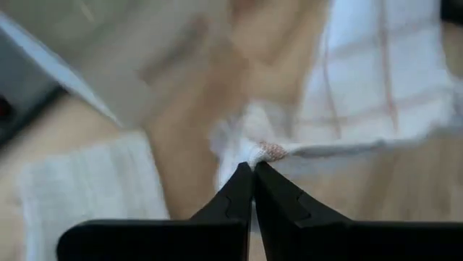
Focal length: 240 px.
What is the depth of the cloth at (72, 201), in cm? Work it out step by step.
Actual span ≈ 20.1 cm
Edge pixels: (24, 216), (158, 177)
Apparent span = √((158 - 24)² + (216 - 177)²) = 140 px
Depth = focal length × actual span / apparent span = 240 × 20.1 / 140 = 34.5 cm
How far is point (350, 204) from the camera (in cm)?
37.1
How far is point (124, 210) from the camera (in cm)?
34.3
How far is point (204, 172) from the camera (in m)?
0.397
